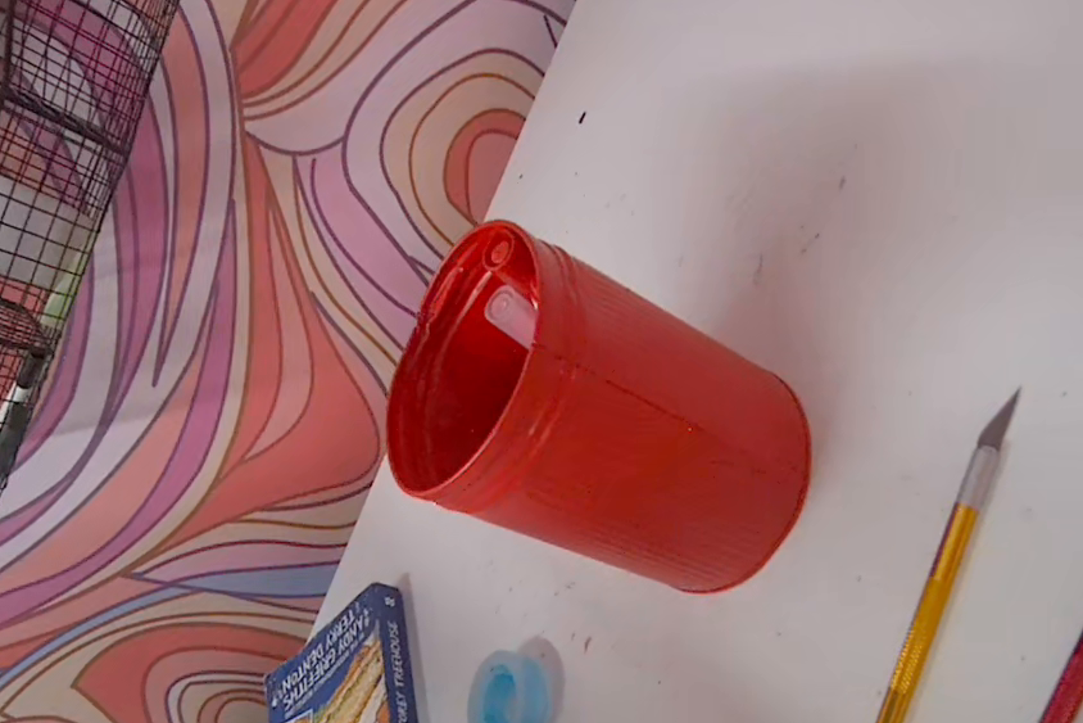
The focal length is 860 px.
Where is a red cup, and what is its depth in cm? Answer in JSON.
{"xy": [575, 418], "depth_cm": 30.3}
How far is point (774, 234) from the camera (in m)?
0.437
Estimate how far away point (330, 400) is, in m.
0.740
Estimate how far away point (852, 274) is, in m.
0.391
